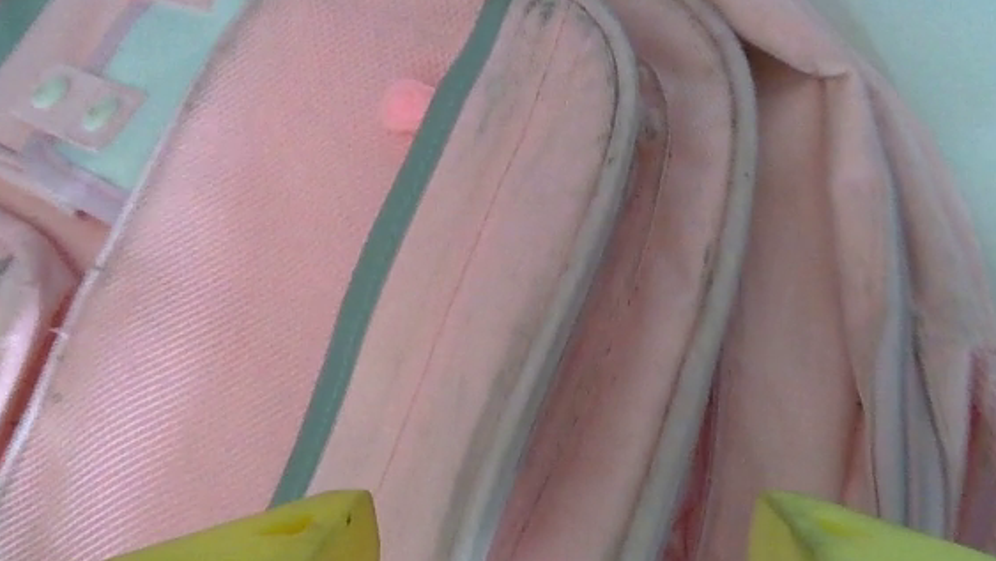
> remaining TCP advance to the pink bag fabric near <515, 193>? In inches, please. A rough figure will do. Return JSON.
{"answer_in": 3}
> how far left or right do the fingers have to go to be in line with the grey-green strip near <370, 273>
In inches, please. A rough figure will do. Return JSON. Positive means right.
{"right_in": -2}
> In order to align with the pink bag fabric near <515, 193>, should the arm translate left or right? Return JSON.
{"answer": "left"}
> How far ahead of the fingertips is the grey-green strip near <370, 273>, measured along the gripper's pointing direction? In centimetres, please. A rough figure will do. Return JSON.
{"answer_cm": 8}
